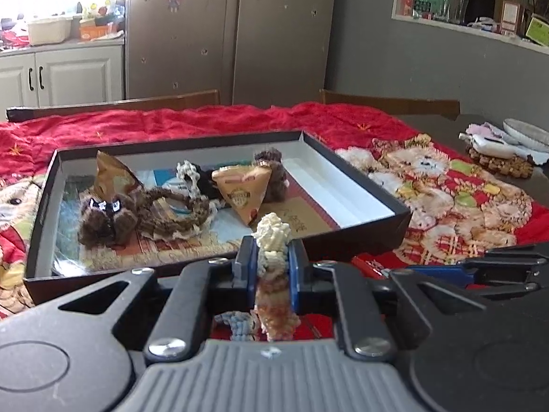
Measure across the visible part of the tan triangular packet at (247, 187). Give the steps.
Real size ≈ 5.1 cm
Edges: (225, 201), (271, 173)
Size in pixels = √((271 − 225)² + (201 − 173)²) = 54 px
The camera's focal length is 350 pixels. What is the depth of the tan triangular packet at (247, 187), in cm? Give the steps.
Depth = focal length × real size ÷ size in pixels = 350 × 5.1 ÷ 54 = 33.1 cm
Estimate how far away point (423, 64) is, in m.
1.193
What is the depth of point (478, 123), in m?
0.884
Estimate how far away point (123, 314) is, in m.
0.069
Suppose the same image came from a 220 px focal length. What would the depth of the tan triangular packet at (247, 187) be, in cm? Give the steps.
Depth = focal length × real size ÷ size in pixels = 220 × 5.1 ÷ 54 = 20.8 cm
